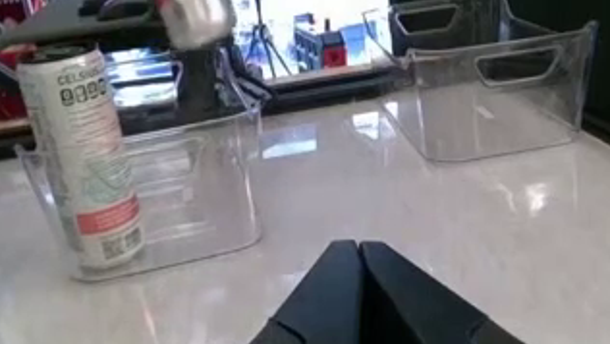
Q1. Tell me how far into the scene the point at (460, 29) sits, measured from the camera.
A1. 30.2 in

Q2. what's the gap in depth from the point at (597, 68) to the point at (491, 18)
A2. 4.5 in

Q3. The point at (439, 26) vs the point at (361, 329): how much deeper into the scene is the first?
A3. 27.1 in

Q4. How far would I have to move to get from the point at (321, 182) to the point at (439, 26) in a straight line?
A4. 12.4 in

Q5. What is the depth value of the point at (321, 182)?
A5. 22.2 in

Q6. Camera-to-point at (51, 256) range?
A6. 19.5 in

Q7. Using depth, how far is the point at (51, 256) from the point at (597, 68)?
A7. 21.0 in

